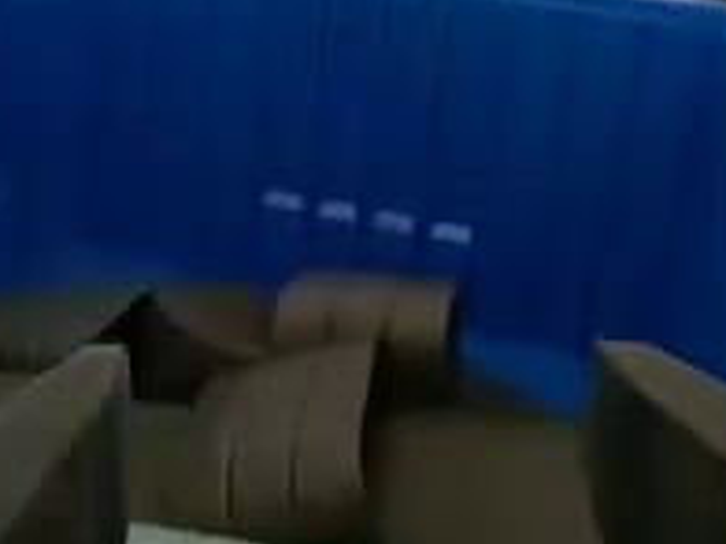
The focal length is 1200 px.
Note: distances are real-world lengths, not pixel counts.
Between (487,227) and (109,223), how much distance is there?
0.739 feet

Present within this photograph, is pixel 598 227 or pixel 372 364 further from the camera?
pixel 598 227

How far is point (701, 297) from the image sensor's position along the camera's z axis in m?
0.635

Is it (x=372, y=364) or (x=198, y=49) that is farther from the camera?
(x=198, y=49)

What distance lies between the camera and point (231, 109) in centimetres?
66.2

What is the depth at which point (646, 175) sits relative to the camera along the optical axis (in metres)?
0.624

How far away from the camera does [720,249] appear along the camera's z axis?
0.616 meters

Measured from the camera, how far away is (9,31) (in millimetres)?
638

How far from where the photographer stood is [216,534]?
40.6 centimetres

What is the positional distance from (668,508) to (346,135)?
1.870 feet

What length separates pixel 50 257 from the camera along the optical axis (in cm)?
70.9

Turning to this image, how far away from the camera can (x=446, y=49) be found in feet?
2.036

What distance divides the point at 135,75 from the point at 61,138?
2.42 inches

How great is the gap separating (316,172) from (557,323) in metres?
0.156

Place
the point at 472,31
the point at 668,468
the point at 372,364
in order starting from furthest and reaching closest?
the point at 472,31
the point at 372,364
the point at 668,468

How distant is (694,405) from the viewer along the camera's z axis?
9.2 centimetres

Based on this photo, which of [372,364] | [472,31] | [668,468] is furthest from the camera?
[472,31]

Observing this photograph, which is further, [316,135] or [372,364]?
[316,135]

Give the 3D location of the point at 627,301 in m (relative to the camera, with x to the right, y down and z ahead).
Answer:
(0.139, 0.015, 0.654)

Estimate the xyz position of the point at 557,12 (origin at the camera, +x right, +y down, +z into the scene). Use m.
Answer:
(0.096, -0.130, 0.601)

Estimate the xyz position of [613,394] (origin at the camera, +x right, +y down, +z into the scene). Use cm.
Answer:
(2.1, 1.0, 10.3)

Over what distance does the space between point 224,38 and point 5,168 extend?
0.145m

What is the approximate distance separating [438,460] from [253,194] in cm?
27.0
